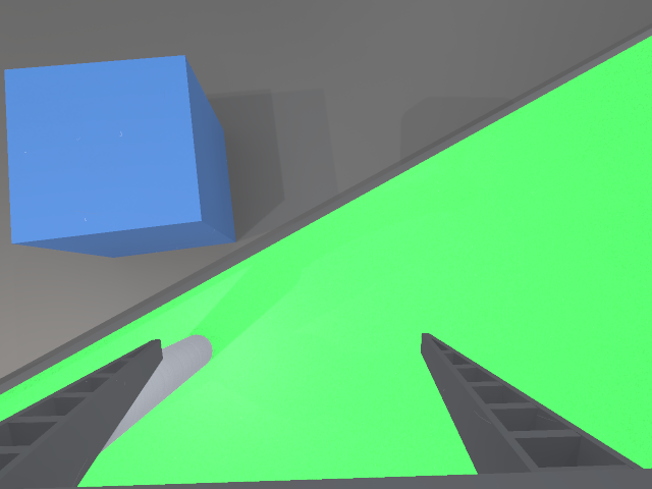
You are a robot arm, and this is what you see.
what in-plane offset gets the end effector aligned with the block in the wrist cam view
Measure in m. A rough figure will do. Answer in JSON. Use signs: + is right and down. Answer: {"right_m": -0.05, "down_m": -0.07}
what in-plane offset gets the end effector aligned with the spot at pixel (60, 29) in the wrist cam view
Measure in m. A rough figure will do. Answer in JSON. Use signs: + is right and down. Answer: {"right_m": -0.11, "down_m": -0.13}
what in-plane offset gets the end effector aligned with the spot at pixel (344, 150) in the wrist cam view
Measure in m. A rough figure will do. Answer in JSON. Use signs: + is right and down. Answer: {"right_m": 0.02, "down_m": -0.07}
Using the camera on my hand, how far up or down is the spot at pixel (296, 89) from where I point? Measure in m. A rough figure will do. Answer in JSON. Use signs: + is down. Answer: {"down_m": -0.10}
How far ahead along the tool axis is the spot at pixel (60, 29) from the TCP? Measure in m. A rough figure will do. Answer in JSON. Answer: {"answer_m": 0.07}
